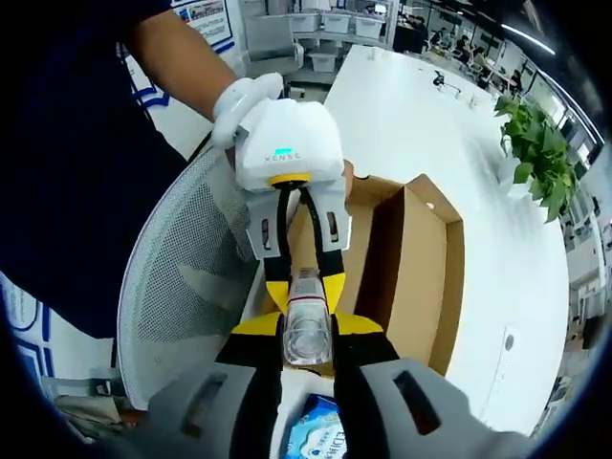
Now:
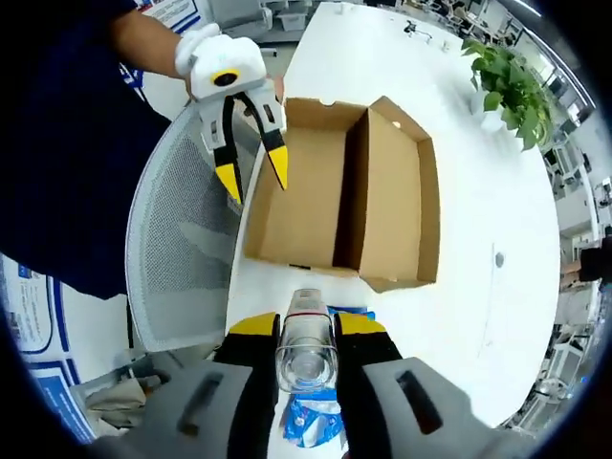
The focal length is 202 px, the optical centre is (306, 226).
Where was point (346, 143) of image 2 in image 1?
[373, 221]
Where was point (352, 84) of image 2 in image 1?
[384, 148]
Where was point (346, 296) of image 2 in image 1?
hidden
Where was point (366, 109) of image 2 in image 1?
[402, 187]
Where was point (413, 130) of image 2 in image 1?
[445, 211]
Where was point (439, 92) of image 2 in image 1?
[469, 159]
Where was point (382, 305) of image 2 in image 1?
hidden
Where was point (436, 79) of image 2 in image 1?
[466, 144]
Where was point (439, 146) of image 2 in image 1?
[467, 226]
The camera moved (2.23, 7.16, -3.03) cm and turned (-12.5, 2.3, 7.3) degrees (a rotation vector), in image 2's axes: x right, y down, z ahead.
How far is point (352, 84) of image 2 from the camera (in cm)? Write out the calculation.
Match in image 1: (384, 148)
Lens distortion: too large to triangulate
Depth: about 43.9 cm
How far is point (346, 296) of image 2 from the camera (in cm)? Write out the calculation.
Match in image 1: hidden, so can't triangulate
Depth: about 32.3 cm
